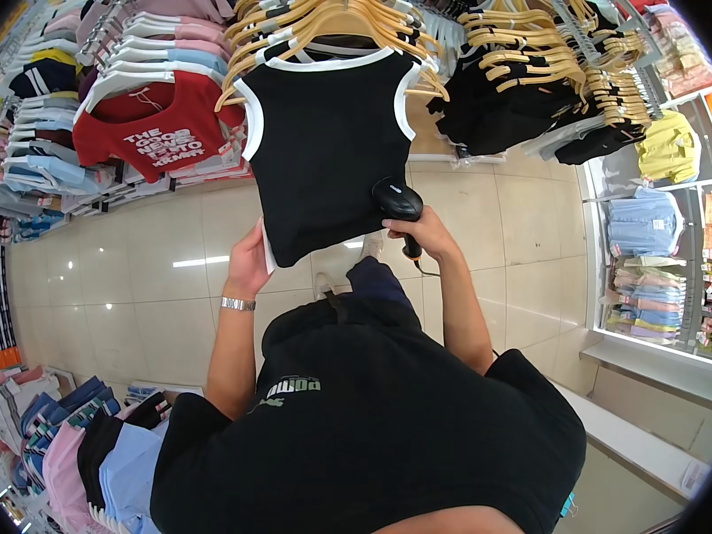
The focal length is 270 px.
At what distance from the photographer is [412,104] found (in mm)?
1228

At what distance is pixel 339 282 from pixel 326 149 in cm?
94.5

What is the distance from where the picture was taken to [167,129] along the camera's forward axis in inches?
19.27

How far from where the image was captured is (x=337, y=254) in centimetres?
135.9

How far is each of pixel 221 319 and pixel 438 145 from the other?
133.9cm

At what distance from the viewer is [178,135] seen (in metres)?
0.539

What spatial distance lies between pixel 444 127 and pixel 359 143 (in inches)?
17.26

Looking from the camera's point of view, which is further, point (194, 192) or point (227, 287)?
point (194, 192)

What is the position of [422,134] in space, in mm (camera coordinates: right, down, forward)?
(361, -702, 1307)

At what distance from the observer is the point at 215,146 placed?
25.59 inches

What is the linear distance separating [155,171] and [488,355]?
1.001 meters

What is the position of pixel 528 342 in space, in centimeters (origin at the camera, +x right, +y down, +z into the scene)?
(111.7, 48.2, 145.5)

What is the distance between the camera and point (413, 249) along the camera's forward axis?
1.750ft

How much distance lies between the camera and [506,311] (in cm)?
145.4

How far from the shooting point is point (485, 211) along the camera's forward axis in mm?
1432

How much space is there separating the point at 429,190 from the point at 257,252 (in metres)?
1.203

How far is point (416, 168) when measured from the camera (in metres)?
1.378

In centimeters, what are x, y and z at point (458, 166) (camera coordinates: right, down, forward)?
(57.1, -55.1, 136.5)

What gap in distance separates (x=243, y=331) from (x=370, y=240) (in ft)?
3.187

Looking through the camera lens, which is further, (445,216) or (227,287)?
(445,216)
